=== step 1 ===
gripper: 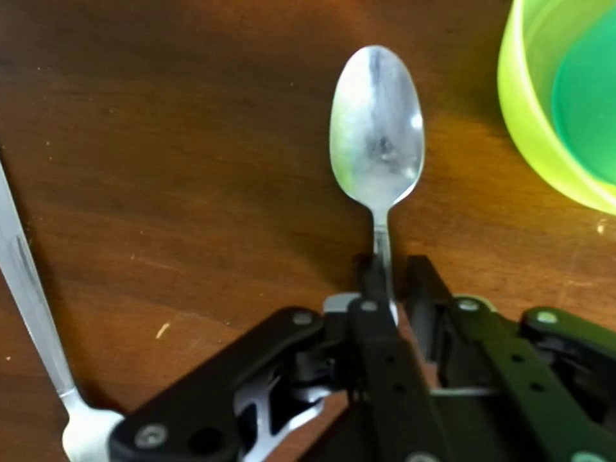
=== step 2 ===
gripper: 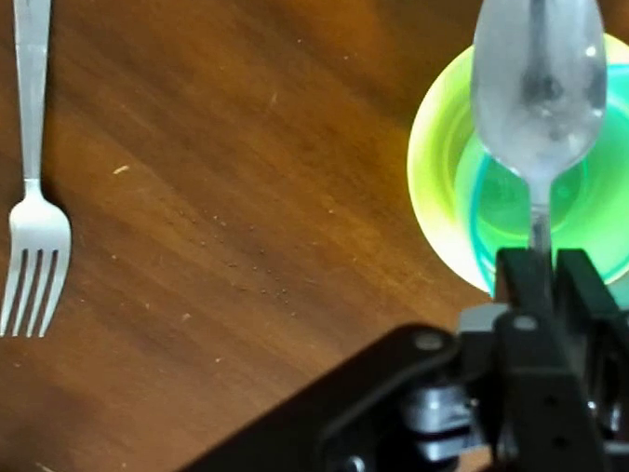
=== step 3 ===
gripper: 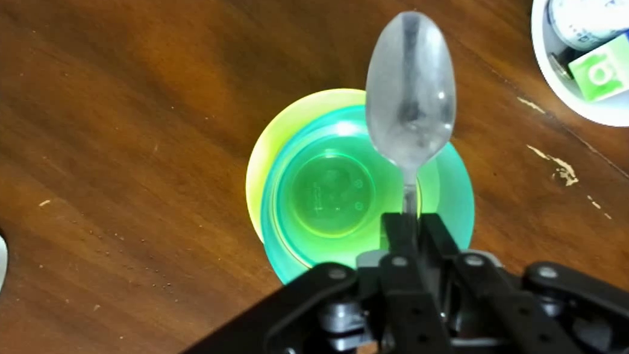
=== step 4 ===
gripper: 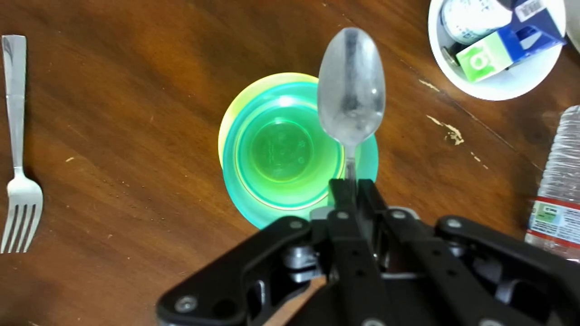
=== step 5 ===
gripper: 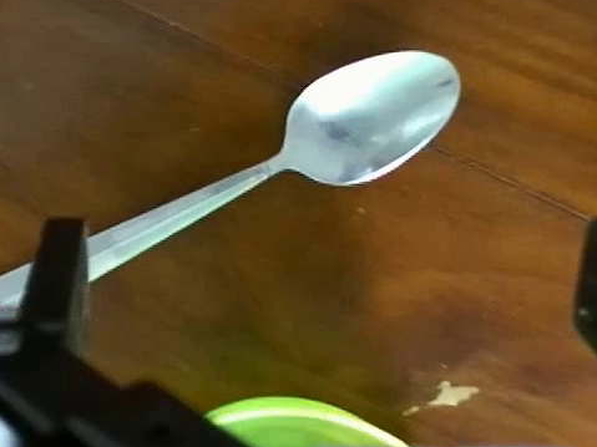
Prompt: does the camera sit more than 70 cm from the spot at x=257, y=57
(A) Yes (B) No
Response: (B) No

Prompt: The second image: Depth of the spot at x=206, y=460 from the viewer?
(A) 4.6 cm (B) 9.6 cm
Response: (B) 9.6 cm

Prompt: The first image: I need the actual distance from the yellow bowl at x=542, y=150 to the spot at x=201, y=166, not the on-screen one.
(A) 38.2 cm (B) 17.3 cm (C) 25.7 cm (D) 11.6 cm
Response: (D) 11.6 cm

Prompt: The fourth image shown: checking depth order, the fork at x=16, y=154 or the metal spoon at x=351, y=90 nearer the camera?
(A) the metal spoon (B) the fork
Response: (A) the metal spoon

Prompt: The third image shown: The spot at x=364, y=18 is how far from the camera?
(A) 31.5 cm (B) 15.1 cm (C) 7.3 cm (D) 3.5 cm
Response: (A) 31.5 cm

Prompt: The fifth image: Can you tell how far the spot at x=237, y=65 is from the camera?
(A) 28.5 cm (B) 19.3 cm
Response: (A) 28.5 cm

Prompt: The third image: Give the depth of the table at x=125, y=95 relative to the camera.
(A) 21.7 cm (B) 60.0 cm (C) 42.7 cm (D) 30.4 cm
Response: (D) 30.4 cm

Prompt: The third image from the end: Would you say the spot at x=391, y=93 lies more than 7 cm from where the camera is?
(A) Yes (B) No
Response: (A) Yes

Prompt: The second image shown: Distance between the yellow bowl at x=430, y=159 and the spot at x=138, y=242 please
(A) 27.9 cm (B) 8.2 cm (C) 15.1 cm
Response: (C) 15.1 cm

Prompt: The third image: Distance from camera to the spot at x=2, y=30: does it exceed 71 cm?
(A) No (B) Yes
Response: (A) No

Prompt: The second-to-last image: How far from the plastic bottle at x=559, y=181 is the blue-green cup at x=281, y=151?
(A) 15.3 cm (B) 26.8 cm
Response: (B) 26.8 cm

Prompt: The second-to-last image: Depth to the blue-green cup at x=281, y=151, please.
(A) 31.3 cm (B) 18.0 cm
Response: (A) 31.3 cm

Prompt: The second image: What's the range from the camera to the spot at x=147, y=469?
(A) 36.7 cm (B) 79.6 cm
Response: (A) 36.7 cm

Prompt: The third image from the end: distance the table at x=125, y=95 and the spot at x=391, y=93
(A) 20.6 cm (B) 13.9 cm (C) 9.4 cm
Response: (A) 20.6 cm

